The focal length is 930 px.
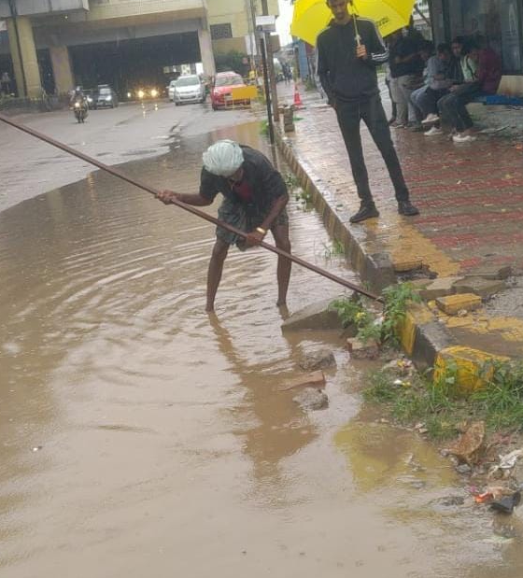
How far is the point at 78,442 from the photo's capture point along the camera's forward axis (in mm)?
4375

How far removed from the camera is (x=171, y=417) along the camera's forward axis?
454 centimetres

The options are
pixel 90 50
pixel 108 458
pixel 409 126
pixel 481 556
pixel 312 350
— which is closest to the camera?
pixel 481 556

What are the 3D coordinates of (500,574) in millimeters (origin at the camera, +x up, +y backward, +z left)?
(-879, -2866, -734)

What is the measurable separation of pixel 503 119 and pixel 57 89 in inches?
1964

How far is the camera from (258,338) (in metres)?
5.74

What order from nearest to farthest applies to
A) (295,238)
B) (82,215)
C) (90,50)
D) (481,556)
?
(481,556) → (295,238) → (82,215) → (90,50)

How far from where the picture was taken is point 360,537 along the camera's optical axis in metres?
3.20

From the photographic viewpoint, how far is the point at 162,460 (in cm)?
405

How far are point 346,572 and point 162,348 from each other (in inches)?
113

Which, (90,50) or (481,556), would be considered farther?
(90,50)

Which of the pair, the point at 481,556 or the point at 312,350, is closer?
the point at 481,556

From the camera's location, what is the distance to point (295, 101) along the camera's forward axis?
27.0 meters

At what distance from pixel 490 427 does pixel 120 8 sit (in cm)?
5897

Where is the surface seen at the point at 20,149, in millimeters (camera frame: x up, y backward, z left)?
(3568, -23726, 6190)

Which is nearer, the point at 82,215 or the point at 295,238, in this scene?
the point at 295,238

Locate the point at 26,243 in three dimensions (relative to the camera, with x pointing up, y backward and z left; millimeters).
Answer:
(485, -9819, 2486)

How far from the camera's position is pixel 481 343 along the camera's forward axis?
4.30m

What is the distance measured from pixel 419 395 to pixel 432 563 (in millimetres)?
1352

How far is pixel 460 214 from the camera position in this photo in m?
7.18

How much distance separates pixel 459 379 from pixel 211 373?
1.63 meters

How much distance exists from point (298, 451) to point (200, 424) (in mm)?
628

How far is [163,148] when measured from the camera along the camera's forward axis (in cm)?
2057
